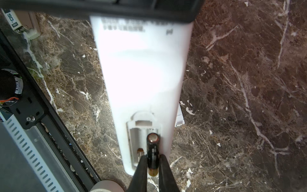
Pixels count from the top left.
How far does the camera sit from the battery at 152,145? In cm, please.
8.1

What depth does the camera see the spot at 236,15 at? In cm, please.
20.9

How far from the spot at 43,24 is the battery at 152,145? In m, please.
0.363

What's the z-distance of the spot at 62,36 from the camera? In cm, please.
24.7

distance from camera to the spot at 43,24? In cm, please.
25.1

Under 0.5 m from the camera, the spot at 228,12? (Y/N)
Y

